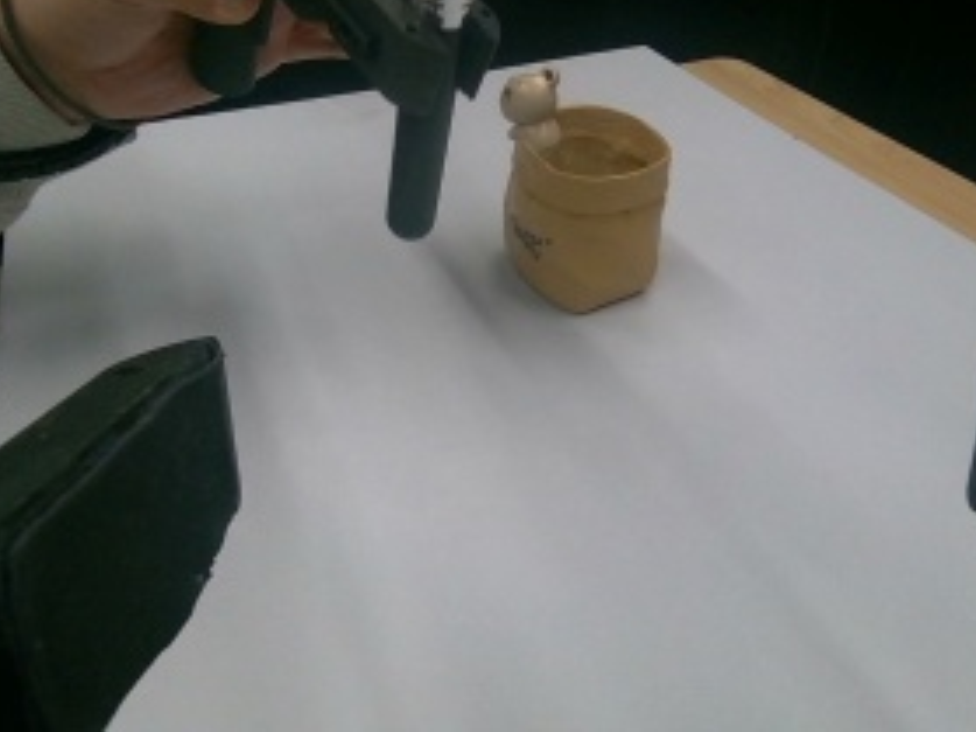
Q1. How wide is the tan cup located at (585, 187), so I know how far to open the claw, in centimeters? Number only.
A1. 7.4

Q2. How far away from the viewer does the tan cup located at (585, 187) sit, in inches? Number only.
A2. 12.9

